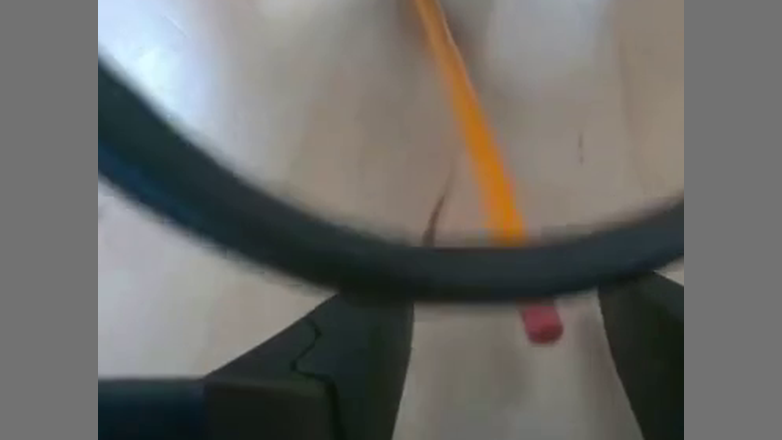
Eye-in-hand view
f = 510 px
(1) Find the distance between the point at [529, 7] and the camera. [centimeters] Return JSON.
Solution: {"value_cm": 18.1}
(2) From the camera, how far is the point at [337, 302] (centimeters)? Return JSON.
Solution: {"value_cm": 8.3}
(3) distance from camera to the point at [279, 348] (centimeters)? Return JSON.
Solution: {"value_cm": 6.9}
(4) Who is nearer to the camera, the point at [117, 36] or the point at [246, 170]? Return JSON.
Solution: {"value": "point at [246, 170]"}
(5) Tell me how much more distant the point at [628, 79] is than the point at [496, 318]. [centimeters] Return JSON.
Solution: {"value_cm": 4.0}
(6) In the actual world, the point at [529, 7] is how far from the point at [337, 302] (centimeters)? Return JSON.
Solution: {"value_cm": 14.7}
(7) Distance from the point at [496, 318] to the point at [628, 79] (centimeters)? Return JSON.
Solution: {"value_cm": 9.3}
